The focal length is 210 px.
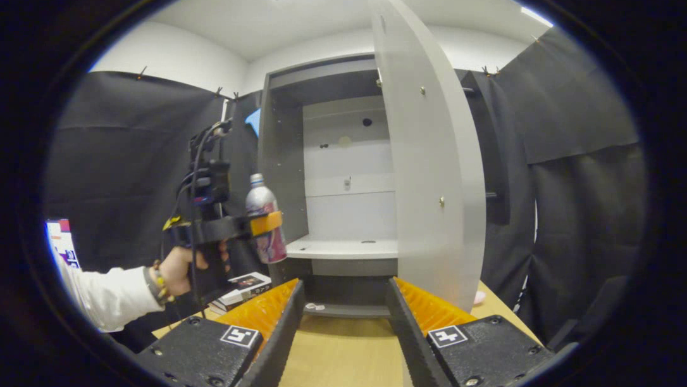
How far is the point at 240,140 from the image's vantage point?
3.762 ft

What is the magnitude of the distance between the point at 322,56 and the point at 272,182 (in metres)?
1.53

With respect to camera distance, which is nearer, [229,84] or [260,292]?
[260,292]

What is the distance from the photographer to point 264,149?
20.86 inches

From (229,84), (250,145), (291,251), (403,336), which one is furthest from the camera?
(229,84)

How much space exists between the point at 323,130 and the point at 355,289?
0.70 meters

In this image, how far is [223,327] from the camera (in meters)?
0.06

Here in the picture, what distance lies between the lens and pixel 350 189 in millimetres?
776

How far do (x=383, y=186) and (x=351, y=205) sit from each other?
14.5 cm

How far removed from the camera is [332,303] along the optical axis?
1.734ft

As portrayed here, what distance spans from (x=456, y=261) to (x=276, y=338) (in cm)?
10.7

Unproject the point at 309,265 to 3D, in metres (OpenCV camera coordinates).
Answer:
(-0.138, 0.323, 0.762)

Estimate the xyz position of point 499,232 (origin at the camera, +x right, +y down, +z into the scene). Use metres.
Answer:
(0.835, 0.226, 0.840)

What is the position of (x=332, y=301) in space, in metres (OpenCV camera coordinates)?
(-0.034, 0.371, 0.539)

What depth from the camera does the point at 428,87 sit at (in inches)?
4.63

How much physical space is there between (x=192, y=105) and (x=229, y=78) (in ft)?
2.55

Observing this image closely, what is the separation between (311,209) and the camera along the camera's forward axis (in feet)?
2.67

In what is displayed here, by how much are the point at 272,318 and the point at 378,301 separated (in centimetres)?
54.5

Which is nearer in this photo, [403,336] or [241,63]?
[403,336]

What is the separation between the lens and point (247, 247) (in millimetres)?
1092

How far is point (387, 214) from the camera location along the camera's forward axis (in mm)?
737

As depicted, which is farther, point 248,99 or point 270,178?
point 248,99

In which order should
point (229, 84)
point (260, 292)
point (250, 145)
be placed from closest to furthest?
point (260, 292), point (250, 145), point (229, 84)
